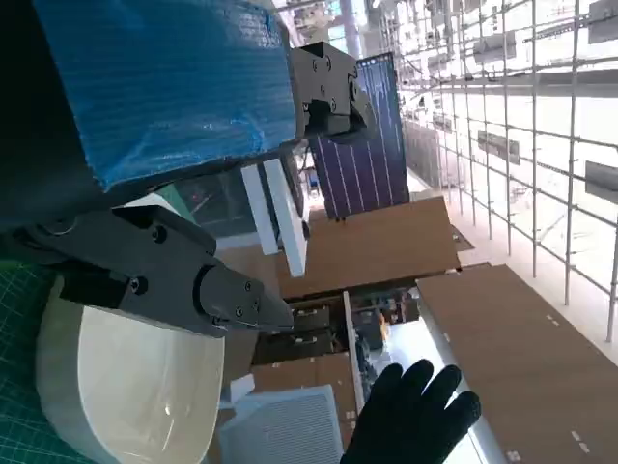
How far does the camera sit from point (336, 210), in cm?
156.1 centimetres, roughly.
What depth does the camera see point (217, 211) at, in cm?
172.2 centimetres.
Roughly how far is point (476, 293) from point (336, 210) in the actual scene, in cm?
Somewhere around 162.4 centimetres.
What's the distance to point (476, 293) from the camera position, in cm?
Roughly 266.5 centimetres from the viewpoint.
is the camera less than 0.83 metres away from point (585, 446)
nope
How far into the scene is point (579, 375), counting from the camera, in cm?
The depth is 187.1 centimetres.
